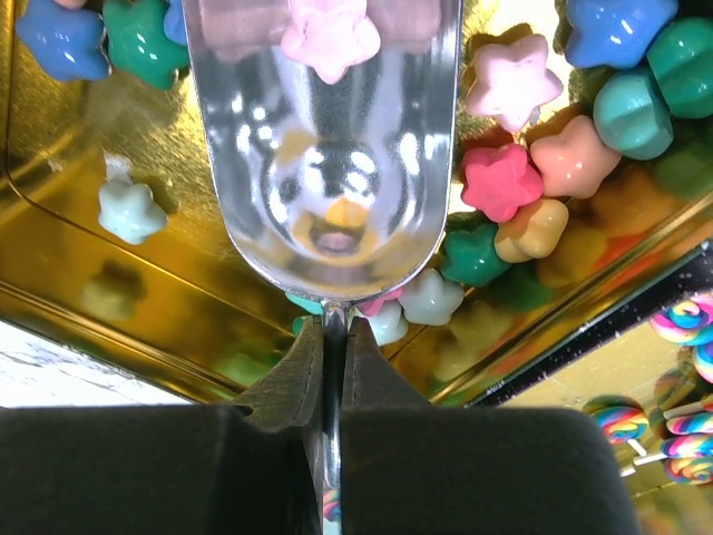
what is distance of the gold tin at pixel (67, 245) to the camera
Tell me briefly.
Its depth is about 16.8 cm.
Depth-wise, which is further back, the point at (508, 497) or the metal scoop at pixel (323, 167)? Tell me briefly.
That's the metal scoop at pixel (323, 167).
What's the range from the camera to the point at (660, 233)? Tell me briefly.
The camera is 10.3 cm from the point at (660, 233).
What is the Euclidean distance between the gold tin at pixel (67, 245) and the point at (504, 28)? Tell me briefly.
Estimated: 17.0 cm.
